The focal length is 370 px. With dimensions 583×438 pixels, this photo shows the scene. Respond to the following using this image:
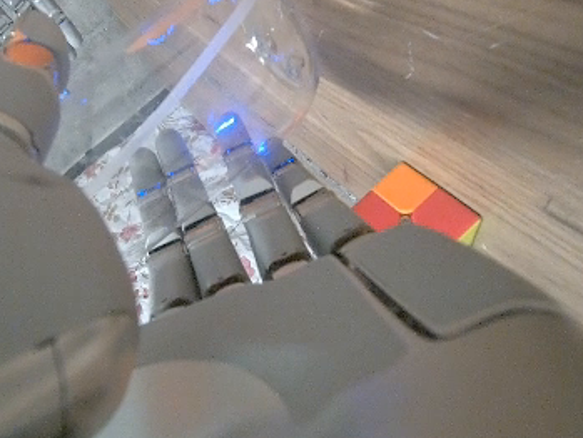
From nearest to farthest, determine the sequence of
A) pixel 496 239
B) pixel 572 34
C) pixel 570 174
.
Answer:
pixel 572 34 < pixel 570 174 < pixel 496 239

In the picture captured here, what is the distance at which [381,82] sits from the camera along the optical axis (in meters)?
0.197

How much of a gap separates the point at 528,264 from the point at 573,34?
119 millimetres

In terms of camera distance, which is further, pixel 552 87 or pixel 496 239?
pixel 496 239

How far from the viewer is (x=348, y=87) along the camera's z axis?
224mm

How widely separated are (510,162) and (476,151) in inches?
0.55

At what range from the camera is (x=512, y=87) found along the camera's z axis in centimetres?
14.4

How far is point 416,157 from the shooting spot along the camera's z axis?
22.1cm

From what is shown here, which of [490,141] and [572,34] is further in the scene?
[490,141]

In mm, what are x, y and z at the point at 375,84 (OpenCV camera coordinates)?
(41, -65, 203)

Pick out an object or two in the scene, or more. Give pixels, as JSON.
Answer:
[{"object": "clear bottle", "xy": [212, 47]}]

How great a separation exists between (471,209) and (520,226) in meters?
0.025

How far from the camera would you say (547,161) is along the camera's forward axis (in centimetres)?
15.6

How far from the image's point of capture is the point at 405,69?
17.8 centimetres

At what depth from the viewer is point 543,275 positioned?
0.207 m

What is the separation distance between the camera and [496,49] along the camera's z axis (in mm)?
138

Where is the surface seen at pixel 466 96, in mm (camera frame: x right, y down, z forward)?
(67, -45, 163)

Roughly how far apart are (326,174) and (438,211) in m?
0.146
